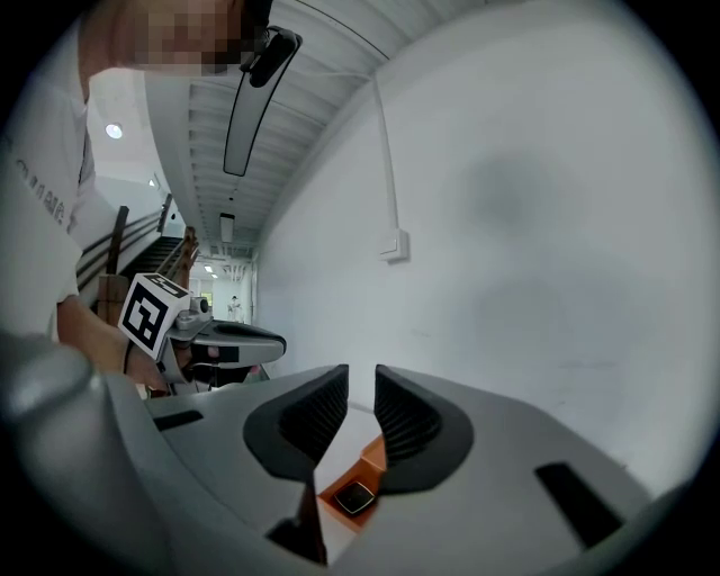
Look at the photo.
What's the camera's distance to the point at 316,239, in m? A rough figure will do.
0.97
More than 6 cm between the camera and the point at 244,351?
Yep.
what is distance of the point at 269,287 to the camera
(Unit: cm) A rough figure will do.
193
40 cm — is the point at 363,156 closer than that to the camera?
Nope.
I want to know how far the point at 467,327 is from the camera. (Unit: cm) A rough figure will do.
36
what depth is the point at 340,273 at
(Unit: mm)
764
